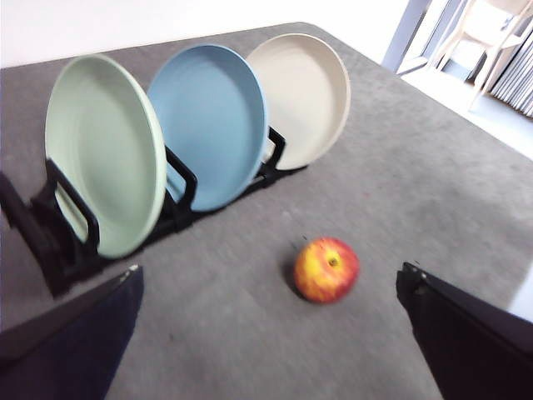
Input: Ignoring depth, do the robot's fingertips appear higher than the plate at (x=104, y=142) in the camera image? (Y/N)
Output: N.
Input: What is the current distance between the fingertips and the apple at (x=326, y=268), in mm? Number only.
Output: 295
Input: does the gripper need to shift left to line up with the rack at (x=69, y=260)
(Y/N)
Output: Y.
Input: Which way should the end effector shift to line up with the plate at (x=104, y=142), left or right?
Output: left
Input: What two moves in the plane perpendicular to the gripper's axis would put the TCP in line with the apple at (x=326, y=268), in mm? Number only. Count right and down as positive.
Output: (60, 145)
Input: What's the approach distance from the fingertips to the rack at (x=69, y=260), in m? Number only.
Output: 0.243
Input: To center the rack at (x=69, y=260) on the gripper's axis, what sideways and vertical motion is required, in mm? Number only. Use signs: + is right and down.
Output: (-217, 130)
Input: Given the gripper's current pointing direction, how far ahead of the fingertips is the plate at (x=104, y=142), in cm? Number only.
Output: 30.0
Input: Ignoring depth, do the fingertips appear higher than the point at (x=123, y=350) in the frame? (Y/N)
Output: Y.
